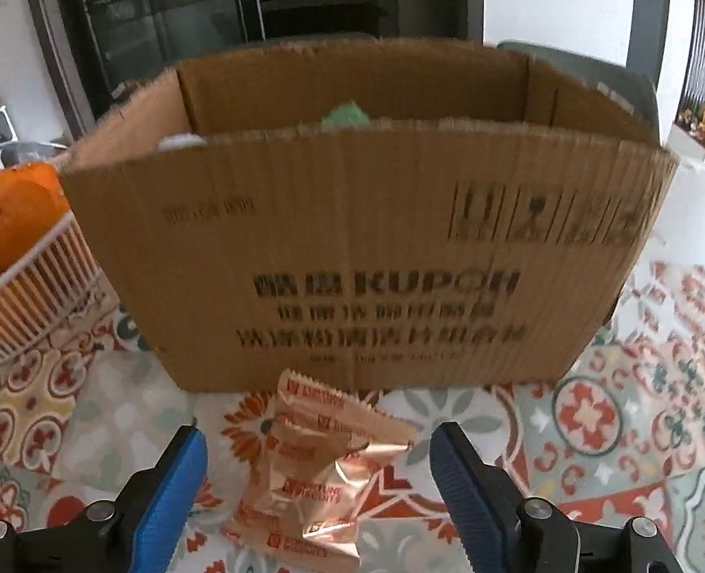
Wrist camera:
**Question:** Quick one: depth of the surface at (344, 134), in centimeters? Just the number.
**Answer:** 10.5

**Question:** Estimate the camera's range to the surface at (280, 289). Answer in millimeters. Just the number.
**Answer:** 149

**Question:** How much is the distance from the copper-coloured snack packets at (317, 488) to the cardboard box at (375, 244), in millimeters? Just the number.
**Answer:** 100

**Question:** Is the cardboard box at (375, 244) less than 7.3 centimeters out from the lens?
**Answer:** No

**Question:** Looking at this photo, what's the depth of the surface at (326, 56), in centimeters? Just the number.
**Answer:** 20.9

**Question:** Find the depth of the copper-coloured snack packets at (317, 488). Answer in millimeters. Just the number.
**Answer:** 147

